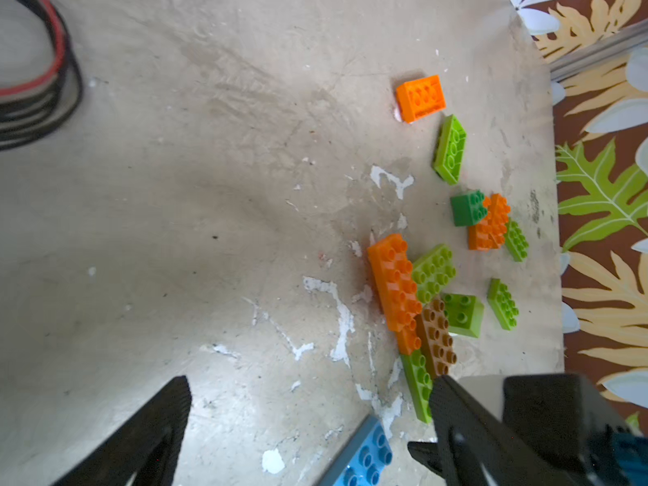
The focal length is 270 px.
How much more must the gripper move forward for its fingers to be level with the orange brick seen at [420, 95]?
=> ~22.4 centimetres
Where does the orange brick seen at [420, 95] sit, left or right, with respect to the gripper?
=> Right
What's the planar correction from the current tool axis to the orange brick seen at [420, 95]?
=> Right: 9.9 centimetres / up: 8.2 centimetres
